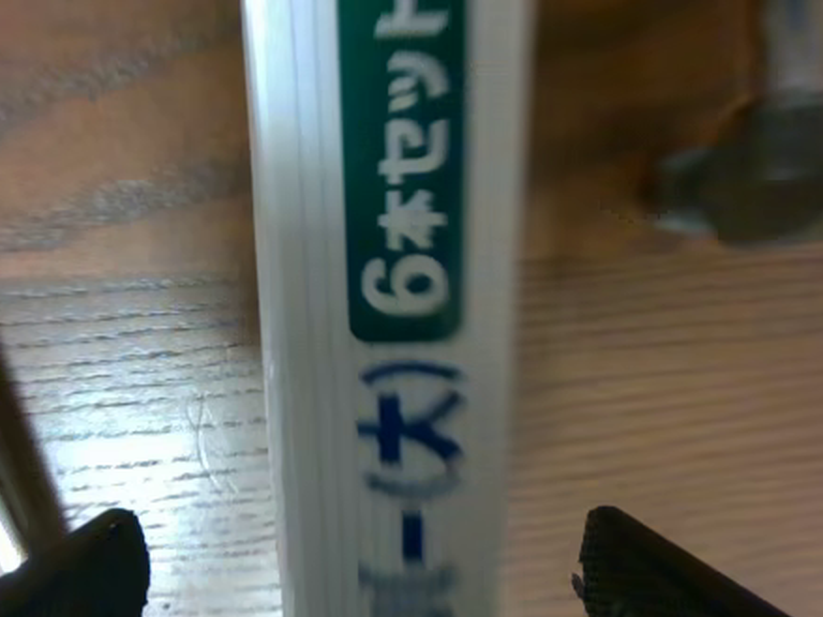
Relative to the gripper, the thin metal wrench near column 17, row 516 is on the left.
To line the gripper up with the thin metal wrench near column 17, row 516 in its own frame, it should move 75 millimetres to the left and 22 millimetres down.
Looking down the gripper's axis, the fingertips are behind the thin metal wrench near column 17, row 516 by 34 millimetres.
